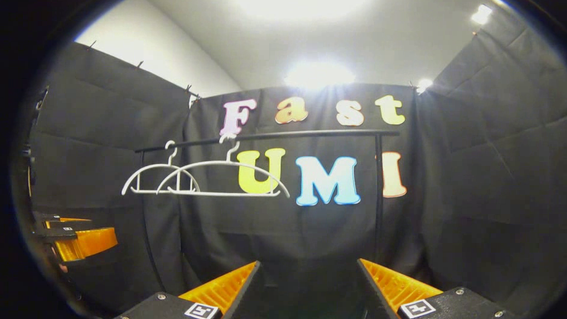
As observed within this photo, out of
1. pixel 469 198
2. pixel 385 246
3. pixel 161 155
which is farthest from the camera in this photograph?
pixel 161 155

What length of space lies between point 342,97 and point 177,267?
1501mm

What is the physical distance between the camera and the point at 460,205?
1.640ft

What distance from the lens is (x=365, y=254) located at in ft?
2.269

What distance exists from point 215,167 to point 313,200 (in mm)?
579

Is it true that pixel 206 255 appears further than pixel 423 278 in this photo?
Yes

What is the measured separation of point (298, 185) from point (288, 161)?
0.465 ft

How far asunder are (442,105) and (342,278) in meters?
1.114

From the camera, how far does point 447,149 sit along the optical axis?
654mm

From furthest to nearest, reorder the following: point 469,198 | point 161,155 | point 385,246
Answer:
point 161,155 > point 385,246 > point 469,198

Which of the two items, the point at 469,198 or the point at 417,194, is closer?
the point at 469,198

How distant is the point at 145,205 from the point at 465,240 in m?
1.618

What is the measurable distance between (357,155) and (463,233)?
621 mm

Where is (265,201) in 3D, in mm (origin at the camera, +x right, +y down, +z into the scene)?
(-89, 225, 909)

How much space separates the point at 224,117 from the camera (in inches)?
45.48

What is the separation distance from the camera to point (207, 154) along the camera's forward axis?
1.087 meters

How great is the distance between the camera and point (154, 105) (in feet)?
3.854

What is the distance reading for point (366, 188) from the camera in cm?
78.2

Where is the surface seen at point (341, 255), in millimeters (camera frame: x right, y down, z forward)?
(249, 488, 741)

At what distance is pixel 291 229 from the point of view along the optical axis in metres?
0.833

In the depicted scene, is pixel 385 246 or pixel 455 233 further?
pixel 385 246

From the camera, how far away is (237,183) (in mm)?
988

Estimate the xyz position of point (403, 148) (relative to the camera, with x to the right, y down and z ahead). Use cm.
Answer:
(57.9, -7.2, 80.8)
